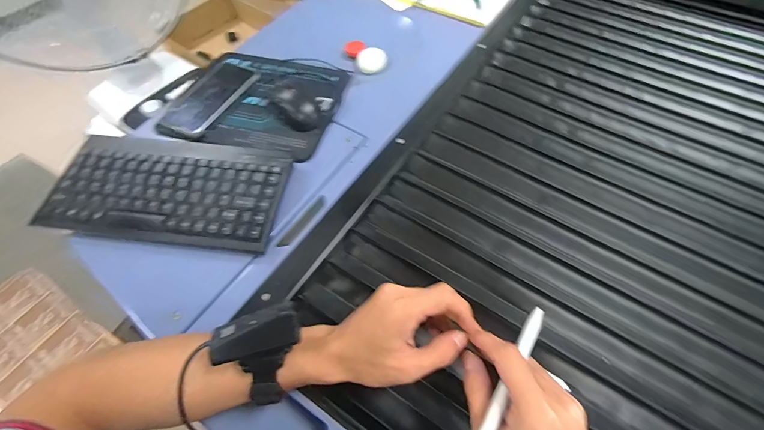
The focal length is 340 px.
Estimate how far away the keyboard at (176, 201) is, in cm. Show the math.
Edge pixels: (58, 180), (279, 202)
Actual span: about 28.5 cm
Span in the image = sqrt((279 - 58)^2 + (202 - 180)^2) = 222 px
Depth = focal length * actual span / span in the image = 340 * 28.5 / 222 = 43.6 cm
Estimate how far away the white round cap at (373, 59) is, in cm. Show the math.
Edge pixels: (354, 60), (388, 60)
Actual span: about 6.1 cm
Span in the image = 388 - 354 = 34 px
Depth = focal length * actual span / span in the image = 340 * 6.1 / 34 = 61.0 cm
